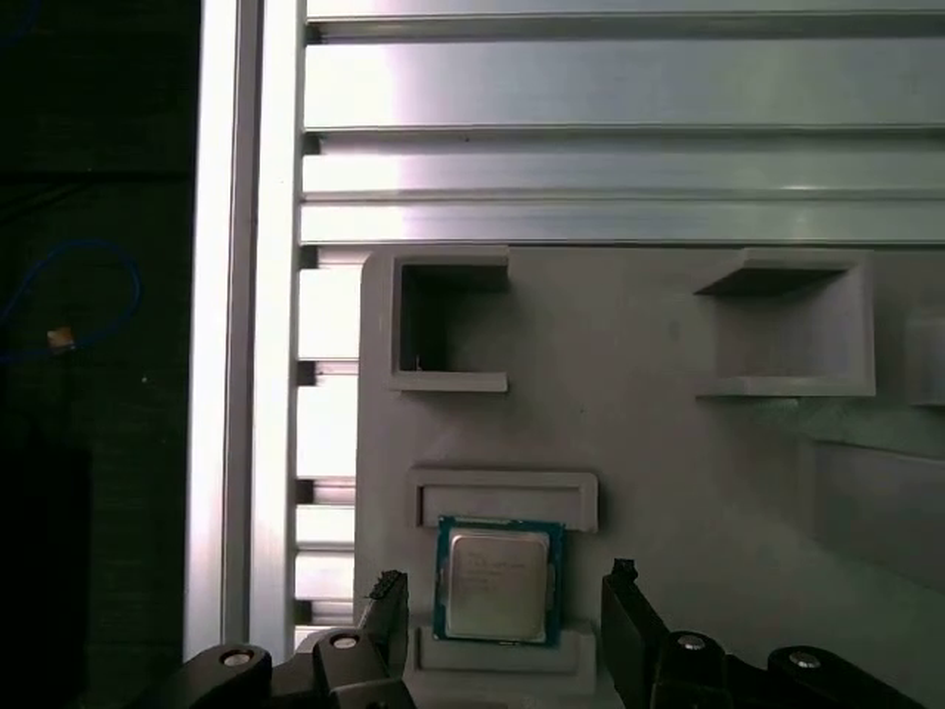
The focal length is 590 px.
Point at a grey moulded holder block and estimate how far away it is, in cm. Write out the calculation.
Pixel: (792, 309)
Endpoints: (713, 324), (872, 320)
Apparent span = √((872 - 713)² + (324 - 320)²) = 159 px
True span ≈ 4.7 cm
Distance = focal length × true span / apparent span = 590 × 4.7 / 159 = 17.4 cm
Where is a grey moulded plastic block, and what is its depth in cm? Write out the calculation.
Pixel: (542, 495)
Endpoints: (409, 496), (596, 502)
Apparent span = √((596 - 409)² + (502 - 496)²) = 187 px
True span ≈ 5.6 cm
Distance = focal length × true span / apparent span = 590 × 5.6 / 187 = 17.7 cm
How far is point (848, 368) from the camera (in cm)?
15.1
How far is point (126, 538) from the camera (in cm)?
106.2
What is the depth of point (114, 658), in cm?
105.1
